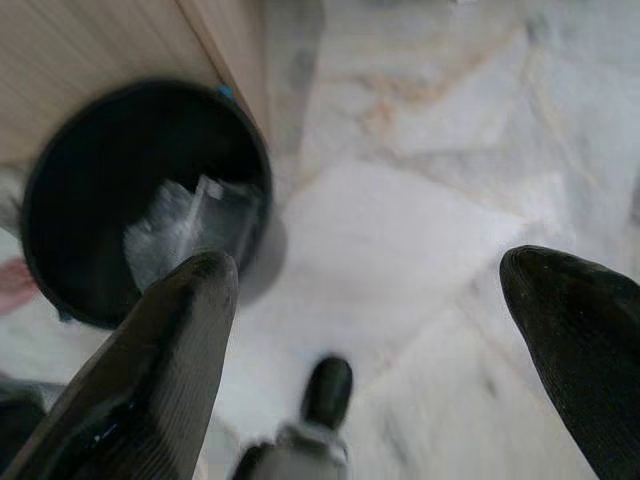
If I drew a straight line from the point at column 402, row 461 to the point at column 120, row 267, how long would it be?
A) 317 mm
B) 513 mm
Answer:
B
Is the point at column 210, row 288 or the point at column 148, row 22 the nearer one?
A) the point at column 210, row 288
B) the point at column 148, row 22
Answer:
A
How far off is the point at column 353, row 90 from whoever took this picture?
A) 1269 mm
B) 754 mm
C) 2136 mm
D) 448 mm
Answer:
B
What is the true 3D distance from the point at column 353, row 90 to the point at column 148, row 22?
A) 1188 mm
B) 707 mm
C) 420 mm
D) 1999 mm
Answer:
C
